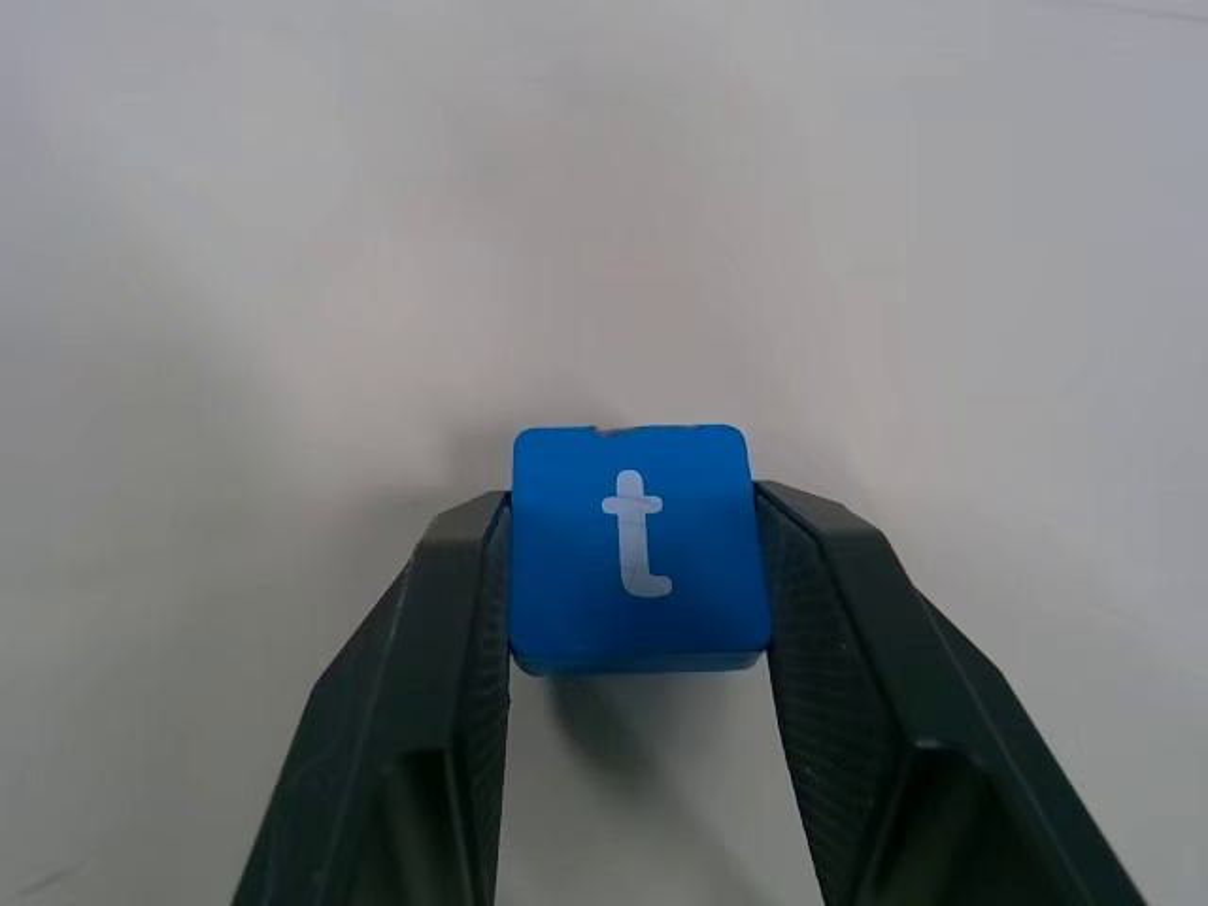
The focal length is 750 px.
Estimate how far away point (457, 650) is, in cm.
6.4
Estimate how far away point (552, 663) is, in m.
0.086
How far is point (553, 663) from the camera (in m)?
0.086
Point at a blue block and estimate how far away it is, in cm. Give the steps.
Pixel: (635, 529)
Opposite edges: (640, 429), (640, 671)
Apparent span = 671 - 429 = 242 px
Physical span ~ 3.2 cm
Depth = focal length * physical span / apparent span = 750 * 3.2 / 242 = 9.9 cm
